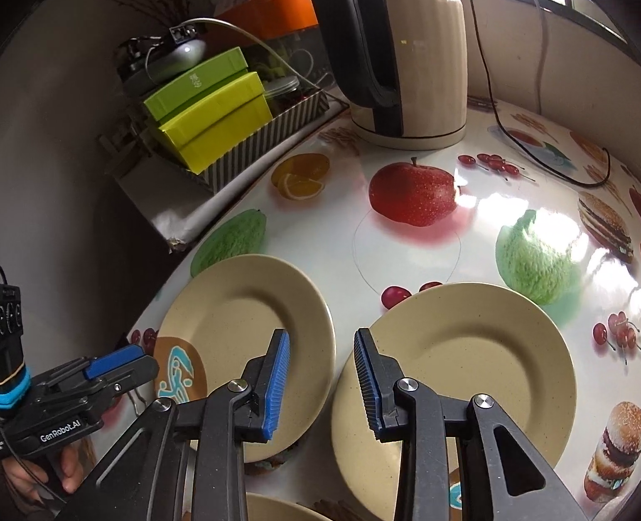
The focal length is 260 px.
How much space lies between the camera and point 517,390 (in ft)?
0.33

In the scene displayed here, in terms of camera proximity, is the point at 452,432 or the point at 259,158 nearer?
the point at 452,432

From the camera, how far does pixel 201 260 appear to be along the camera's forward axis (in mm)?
230

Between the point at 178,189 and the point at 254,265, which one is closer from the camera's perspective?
the point at 254,265

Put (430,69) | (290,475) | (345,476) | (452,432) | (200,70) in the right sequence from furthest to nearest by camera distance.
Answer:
1. (200,70)
2. (430,69)
3. (290,475)
4. (345,476)
5. (452,432)

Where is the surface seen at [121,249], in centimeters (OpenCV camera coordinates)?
(-75.7, -4.9, 75.4)

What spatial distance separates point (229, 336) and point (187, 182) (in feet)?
0.93

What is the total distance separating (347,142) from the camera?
0.896 ft

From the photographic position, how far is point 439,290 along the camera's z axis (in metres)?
0.14

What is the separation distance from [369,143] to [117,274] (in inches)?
39.48

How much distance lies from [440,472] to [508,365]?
10.9cm

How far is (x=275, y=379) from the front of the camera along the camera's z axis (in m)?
0.08

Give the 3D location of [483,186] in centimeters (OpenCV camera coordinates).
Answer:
(14.9, -6.9, 19.2)

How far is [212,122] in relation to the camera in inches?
10.75

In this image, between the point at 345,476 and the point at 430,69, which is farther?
the point at 430,69

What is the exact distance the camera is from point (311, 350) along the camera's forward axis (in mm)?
142

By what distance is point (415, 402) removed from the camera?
0.07 metres

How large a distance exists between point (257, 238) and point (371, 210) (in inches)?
4.04

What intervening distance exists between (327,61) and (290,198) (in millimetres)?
331

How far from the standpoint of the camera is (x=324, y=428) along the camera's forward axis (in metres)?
0.13

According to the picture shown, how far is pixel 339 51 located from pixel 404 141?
0.13m

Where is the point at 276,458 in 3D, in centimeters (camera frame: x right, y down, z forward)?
(-2.7, 12.3, 12.3)

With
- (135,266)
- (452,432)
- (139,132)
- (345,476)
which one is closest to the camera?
(452,432)
